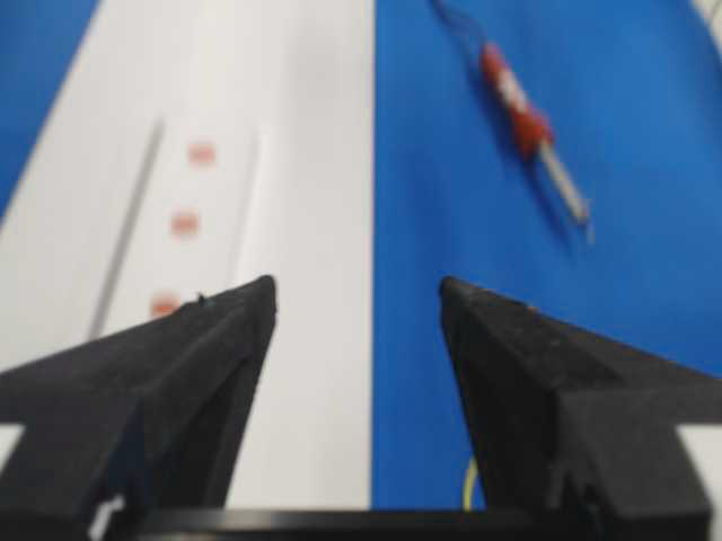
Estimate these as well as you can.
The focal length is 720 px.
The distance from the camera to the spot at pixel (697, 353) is 15.9 in.
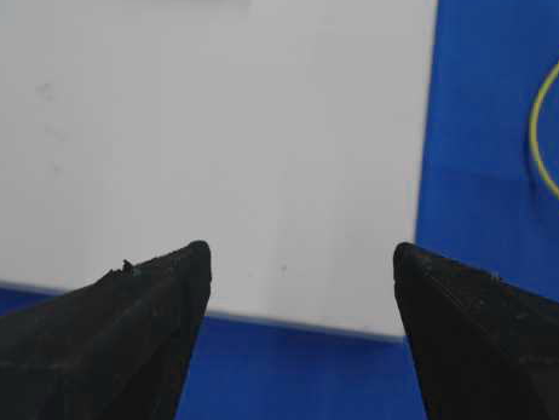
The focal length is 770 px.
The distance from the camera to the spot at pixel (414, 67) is 12.8 in.
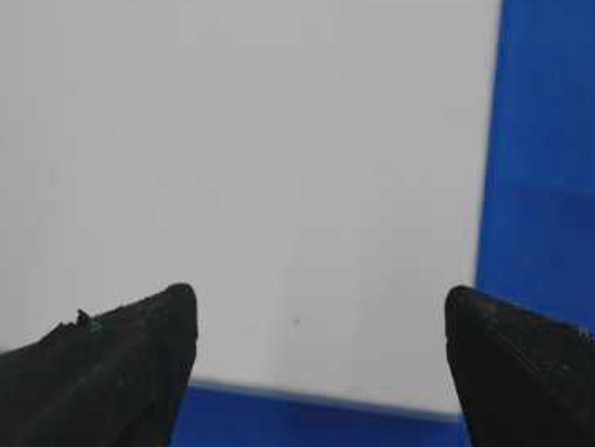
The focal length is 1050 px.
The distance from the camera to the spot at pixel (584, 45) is 13.5 in.
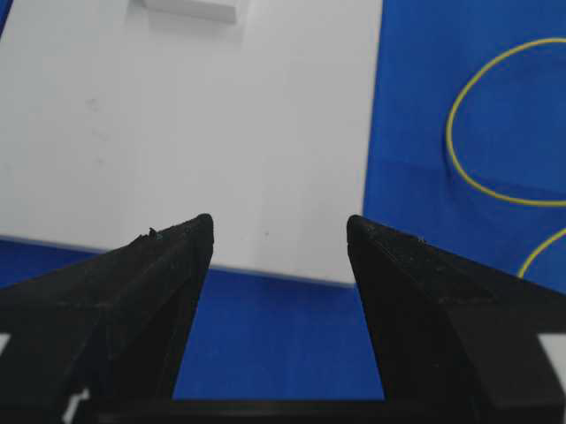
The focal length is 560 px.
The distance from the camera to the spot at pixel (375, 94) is 13.3 in.
